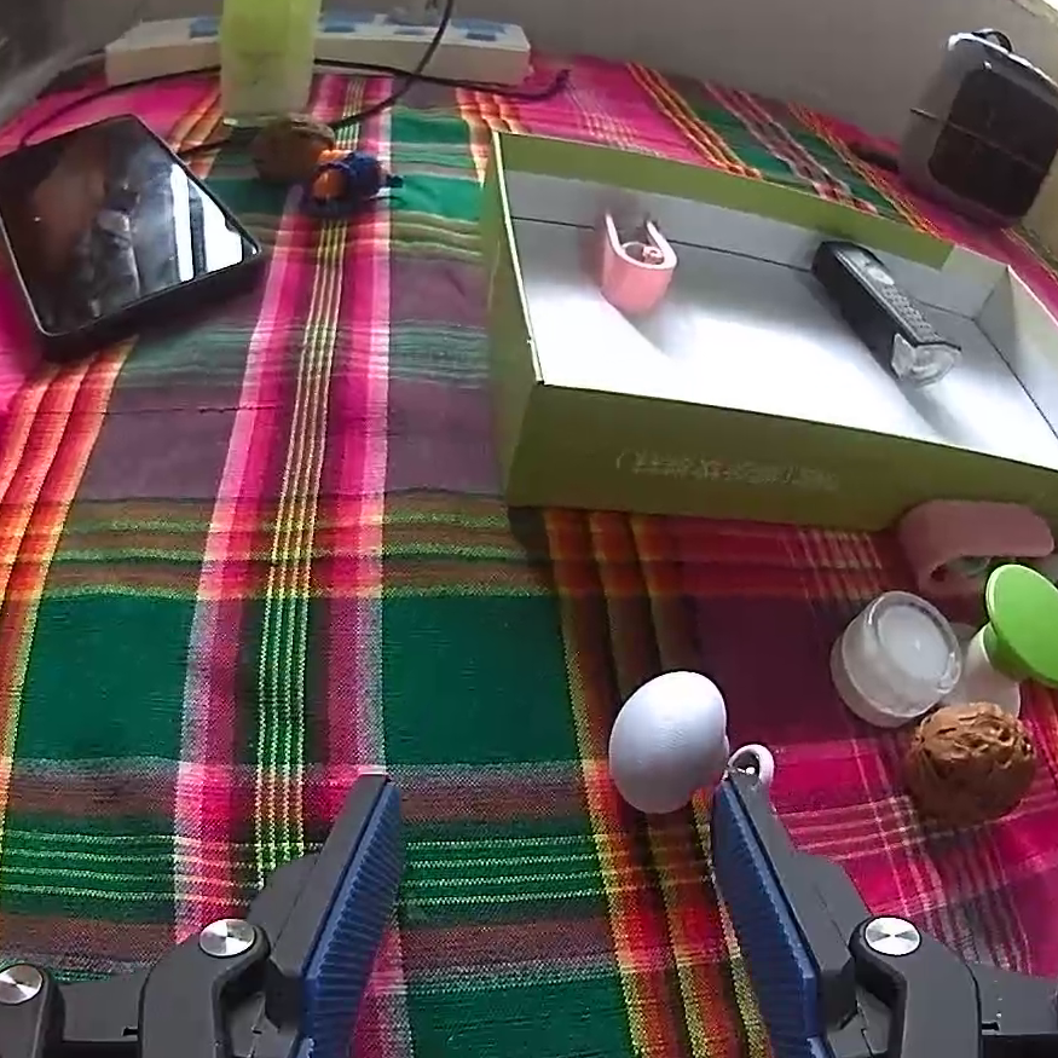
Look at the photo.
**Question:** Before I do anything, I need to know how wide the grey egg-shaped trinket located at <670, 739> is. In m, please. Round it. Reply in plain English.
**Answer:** I'd put it at 0.02 meters.

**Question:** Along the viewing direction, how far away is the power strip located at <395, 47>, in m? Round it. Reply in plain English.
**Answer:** Looks like 0.33 meters.

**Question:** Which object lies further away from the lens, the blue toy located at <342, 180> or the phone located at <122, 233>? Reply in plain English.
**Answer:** The blue toy is farther.

